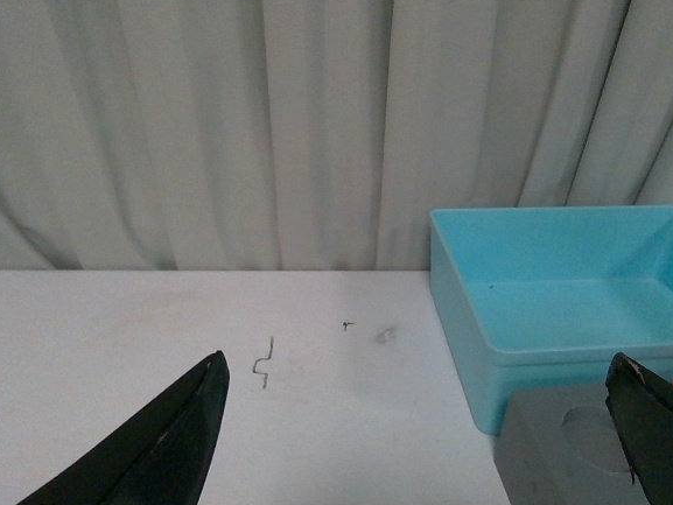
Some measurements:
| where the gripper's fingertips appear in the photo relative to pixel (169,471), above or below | Above |
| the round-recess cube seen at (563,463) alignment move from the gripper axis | Right by 4.3 in, then down by 6.9 in |
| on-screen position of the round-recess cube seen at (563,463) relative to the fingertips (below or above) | Below |
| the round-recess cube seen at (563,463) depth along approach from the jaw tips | 4.0 in |
